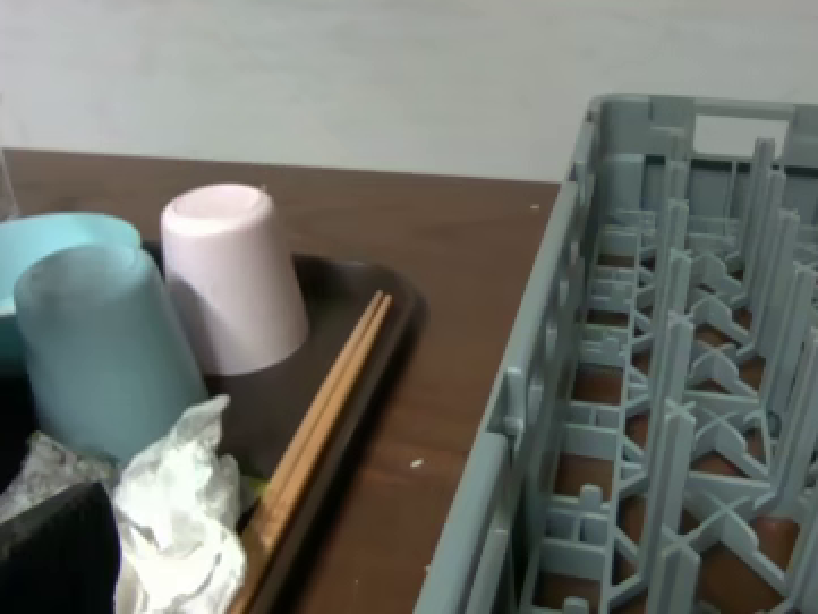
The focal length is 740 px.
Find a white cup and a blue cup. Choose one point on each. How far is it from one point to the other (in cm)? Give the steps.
White cup: at (223, 241), depth: about 35.5 cm
Blue cup: at (118, 384), depth: about 31.3 cm
Gap across the image: about 6.9 cm
Depth gap = 35.5 - 31.3 = 4.2 cm
Straight-line distance = sqrt(gap across the image^2 + depth gap^2) = sqrt(6.9^2 + 4.2^2) = 8.1 cm
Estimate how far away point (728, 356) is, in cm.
39.1
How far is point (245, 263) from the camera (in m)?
0.360
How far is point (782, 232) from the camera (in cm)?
37.8
